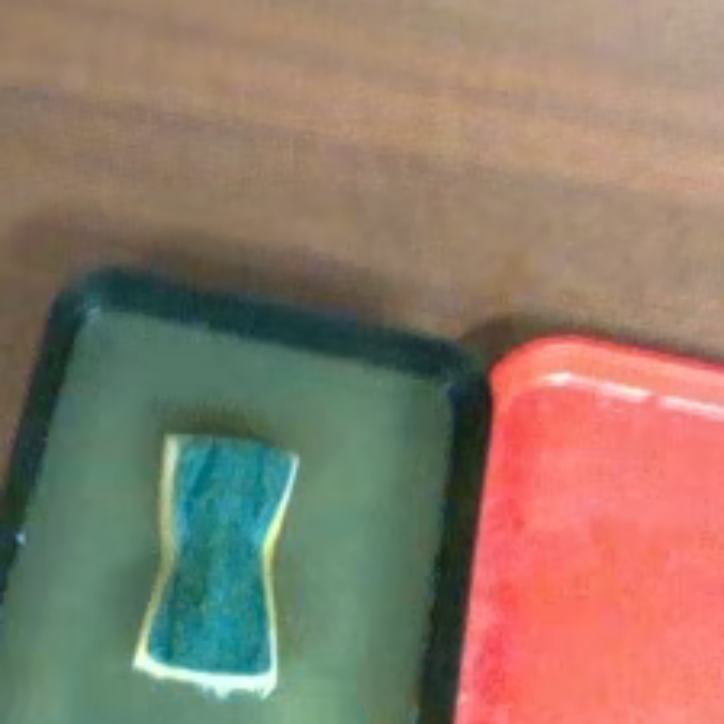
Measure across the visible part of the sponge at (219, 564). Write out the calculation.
True size ≈ 9.5 cm
Endpoints: (202, 688), (238, 440)
Size in pixels = √((238 - 202)² + (688 - 440)²) = 251 px
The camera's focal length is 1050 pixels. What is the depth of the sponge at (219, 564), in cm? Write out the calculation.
Distance from the camera = focal length × true size / size in pixels = 1050 × 9.5 / 251 = 39.7 cm
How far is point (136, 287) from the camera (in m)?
0.448
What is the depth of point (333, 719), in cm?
42.0
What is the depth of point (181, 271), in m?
0.483
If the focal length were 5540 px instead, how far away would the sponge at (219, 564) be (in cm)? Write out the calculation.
Distance from the camera = focal length × true size / size in pixels = 5540 × 9.5 / 251 = 209.7 cm
